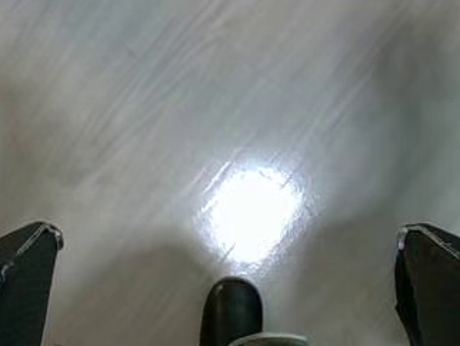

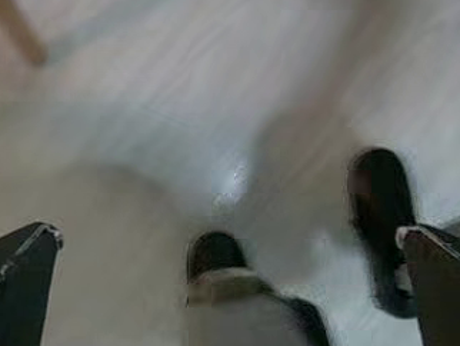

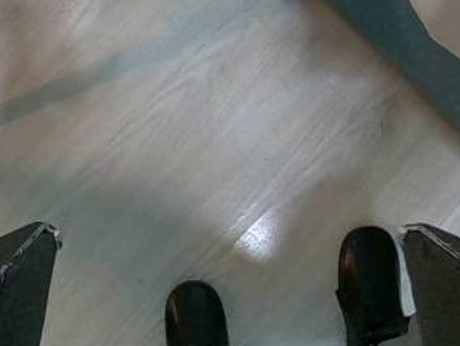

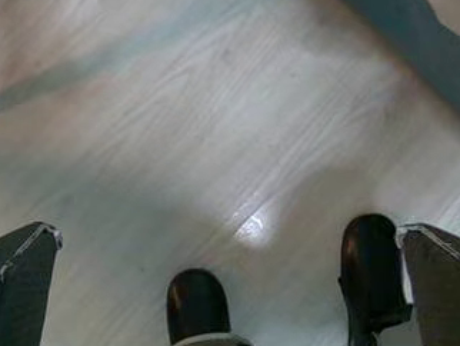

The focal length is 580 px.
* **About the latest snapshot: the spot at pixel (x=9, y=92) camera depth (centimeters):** 63.4
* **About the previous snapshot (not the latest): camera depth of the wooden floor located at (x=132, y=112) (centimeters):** 65.7
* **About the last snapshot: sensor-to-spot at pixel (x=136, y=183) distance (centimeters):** 65.4
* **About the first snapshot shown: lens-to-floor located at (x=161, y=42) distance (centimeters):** 67.5
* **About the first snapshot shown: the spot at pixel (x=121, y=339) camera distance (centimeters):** 66.5
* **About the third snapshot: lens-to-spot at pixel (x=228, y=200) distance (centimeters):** 67.0
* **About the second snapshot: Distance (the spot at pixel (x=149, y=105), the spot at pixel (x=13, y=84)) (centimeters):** 14.5
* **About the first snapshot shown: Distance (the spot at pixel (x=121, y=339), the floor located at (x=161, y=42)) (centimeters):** 34.6
